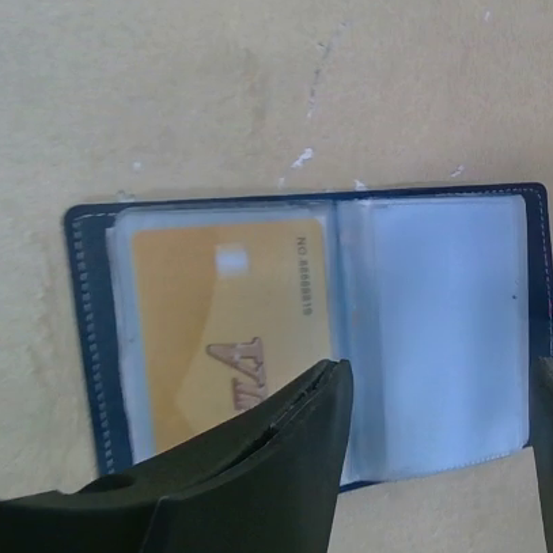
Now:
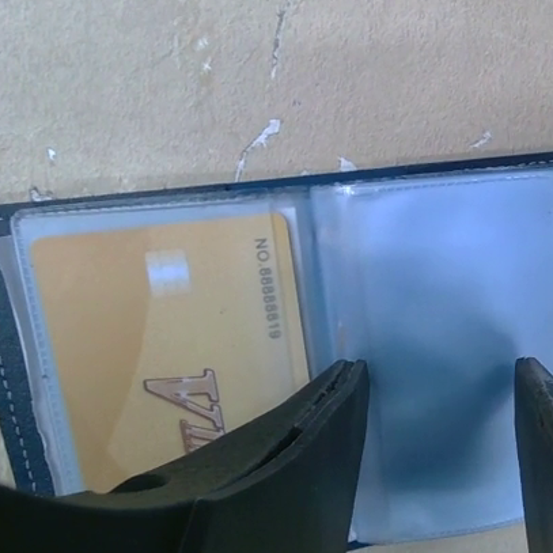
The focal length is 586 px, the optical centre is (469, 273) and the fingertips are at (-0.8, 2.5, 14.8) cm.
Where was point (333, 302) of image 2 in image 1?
[350, 289]
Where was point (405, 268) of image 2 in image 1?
[404, 265]
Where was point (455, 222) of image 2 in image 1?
[439, 233]
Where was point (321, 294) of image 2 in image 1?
[342, 282]
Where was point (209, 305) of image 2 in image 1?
[260, 287]
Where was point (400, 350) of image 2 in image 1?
[400, 328]
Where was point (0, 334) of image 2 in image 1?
[93, 307]
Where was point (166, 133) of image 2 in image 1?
[226, 154]
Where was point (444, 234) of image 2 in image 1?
[432, 241]
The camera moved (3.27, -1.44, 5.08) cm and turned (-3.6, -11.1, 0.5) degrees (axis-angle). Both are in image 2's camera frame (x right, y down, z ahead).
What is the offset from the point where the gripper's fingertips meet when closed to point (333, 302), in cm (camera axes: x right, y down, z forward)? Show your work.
Match in image 1: (350, 289)
Lens distortion: small
Without the rotation = (350, 289) rotated by (3.6, 11.1, -0.5) degrees = (465, 253)
Parallax in x = 465 - 333 = 132 px
Pixels from centre = 465 - 469 = -4 px
Depth = (focal length * move right - pixels from centre * move ahead) / parallax = (586 * 3.27 - (-4) * 5.08) / 132 = (1916.22 - (-20.32)) / 132 = 1936.54 / 132 = 14.7 cm
Right of the camera = (x - centre x) * depth / focal length = (333 - 469) * 14.7 / 586 = -3.4 cm
Down from the camera = (y - centre y) * depth / focal length = (302 - 273) * 14.7 / 586 = 0.7 cm
Offset = (right, down, depth) - fingertips = (-3.4, 0.7, 14.7) - (-0.8, 2.5, 14.8) = (-2.6, -1.8, -0.1) cm
Between the fingers? maybe
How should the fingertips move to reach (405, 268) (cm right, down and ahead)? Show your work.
Match in image 1: (404, 265)
Lens distortion: small
Without the rotation = (404, 265) rotated by (3.6, 11.1, -0.5) degrees = (518, 228)
Parallax in x = 518 - 405 = 113 px
Pixels from centre = 518 - 469 = 49 px
Depth = (focal length * move right - pixels from centre * move ahead) / parallax = (586 * 3.27 - 49 * 5.08) / 113 = (1916.22 - 248.92) / 113 = 1667.3 / 113 = 14.8 cm
Right of the camera = (x - centre x) * depth / focal length = (405 - 469) * 14.8 / 586 = -1.6 cm
Down from the camera = (y - centre y) * depth / focal length = (268 - 273) * 14.8 / 586 = -0.1 cm
Offset = (right, down, depth) - fingertips = (-1.6, -0.1, 14.8) - (-0.8, 2.5, 14.8) = (-0.8, -2.6, 0.0) cm
Between the fingers? no
